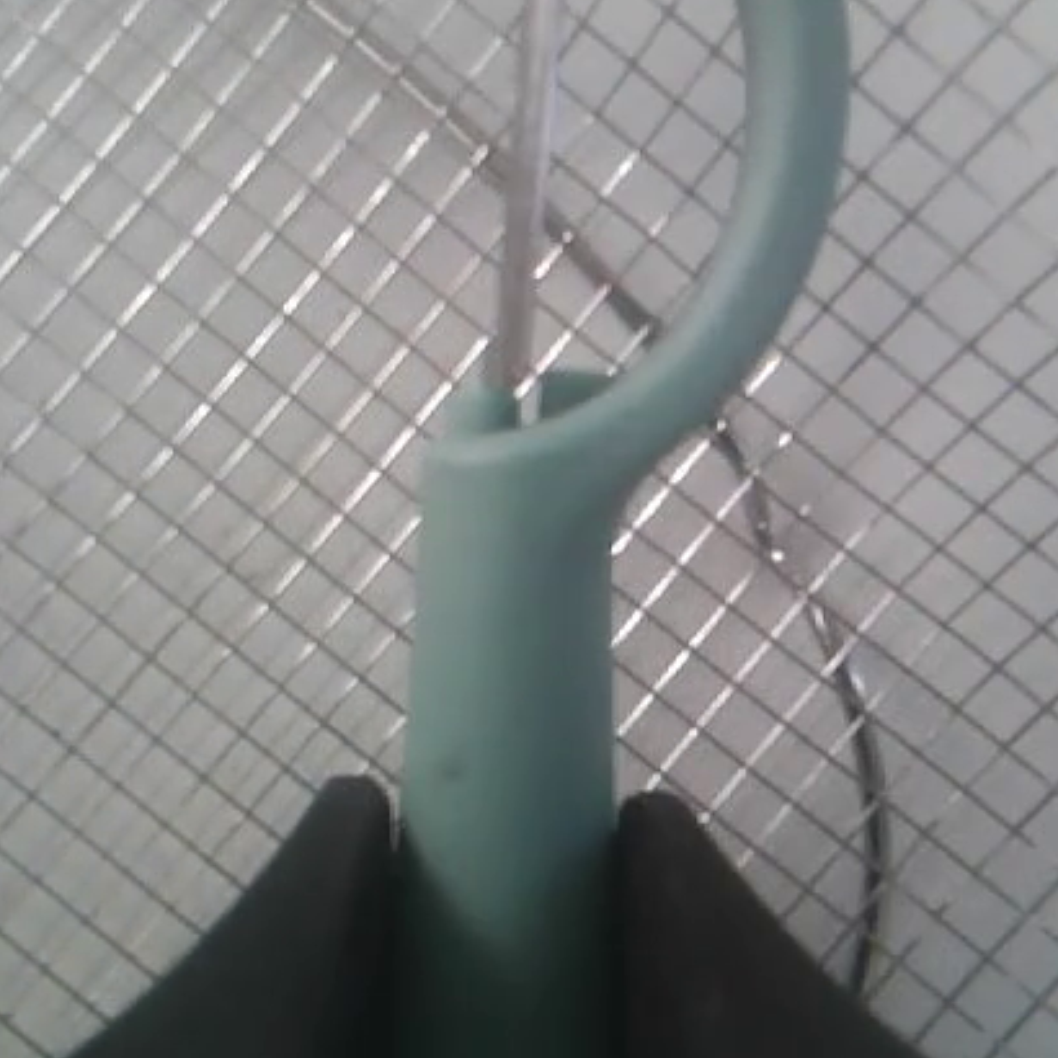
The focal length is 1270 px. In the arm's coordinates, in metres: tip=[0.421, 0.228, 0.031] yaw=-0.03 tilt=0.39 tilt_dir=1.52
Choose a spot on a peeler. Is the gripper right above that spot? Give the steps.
Peeler: pixel (509, 633)
Going straight down, the gripper lands at: (499, 884)
Error right in the image ≈ 0.000 m
Error up in the image ≈ 0.024 m
Image right, in the arm's axes = (cos(yaw), sin(yaw)) = (cos(-0.03), sin(-0.03)) = (1.000, -0.030)
Image up, in the arm's axes = (-sin(yaw), cos(yaw)) = (0.030, 1.000)
Move = error right · image right + error up · image up = 0.000 · (1.000, -0.030) + 0.024 · (0.030, 1.000) = (0.001, 0.024) m
New position = tip + move = (0.421, 0.228) + (0.001, 0.024) = (0.422, 0.252) m
Distance to move = √(0.001² + 0.024²) = 0.024 m
Lined up (within 0.02 m)? 0.024 ≥ 0.02, so no
